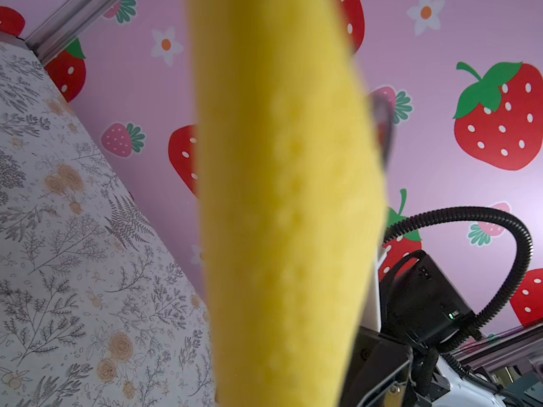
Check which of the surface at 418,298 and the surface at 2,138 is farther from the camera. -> the surface at 2,138
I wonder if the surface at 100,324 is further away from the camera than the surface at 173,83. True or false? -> false
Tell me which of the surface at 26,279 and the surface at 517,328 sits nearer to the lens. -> the surface at 26,279
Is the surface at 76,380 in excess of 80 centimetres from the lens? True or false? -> false
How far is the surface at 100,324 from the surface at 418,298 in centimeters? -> 40.0 centimetres
